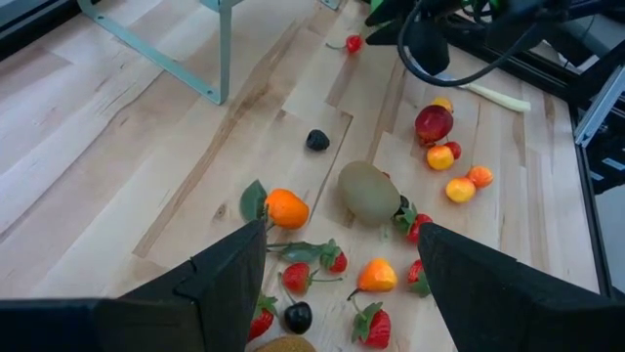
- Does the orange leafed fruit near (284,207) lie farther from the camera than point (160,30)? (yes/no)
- No
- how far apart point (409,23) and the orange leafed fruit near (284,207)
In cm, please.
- The vector from point (409,23) to the orange leafed fruit near (284,207) has a length of 26.0 centimetres.
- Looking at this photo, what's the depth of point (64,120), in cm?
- In this image, the depth of point (64,120) is roughly 31.0 centimetres.
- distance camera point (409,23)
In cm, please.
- The camera is separated from point (409,23) by 36.5 centimetres.
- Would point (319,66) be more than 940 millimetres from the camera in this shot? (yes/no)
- No
